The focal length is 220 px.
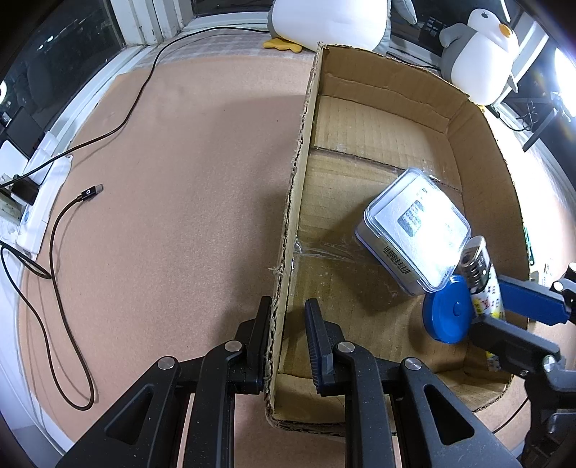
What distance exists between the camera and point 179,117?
0.579 feet

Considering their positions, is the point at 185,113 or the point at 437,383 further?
the point at 185,113

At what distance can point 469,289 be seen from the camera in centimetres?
12.1

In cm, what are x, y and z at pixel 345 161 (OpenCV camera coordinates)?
(4.6, -6.6, 16.2)

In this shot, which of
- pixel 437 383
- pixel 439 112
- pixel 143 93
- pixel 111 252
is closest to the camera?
pixel 437 383

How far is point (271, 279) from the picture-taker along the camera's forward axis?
5.56 inches

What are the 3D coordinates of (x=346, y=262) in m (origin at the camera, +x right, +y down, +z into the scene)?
(0.039, 0.011, 0.140)

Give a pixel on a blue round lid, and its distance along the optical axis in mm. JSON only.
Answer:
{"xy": [446, 317], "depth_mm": 116}

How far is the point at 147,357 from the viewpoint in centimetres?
12.0

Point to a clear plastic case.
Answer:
(414, 227)

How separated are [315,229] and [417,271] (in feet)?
0.232

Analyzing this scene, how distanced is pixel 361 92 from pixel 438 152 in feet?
0.323

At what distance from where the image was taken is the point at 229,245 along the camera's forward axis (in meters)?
0.145

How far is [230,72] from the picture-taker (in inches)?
7.88

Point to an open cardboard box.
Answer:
(479, 151)

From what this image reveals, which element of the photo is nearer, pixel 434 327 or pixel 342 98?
pixel 434 327

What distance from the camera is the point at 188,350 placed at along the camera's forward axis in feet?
0.409

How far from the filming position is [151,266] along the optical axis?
0.138m

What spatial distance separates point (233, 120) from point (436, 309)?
0.223 metres

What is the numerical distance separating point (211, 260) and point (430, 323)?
0.503 ft
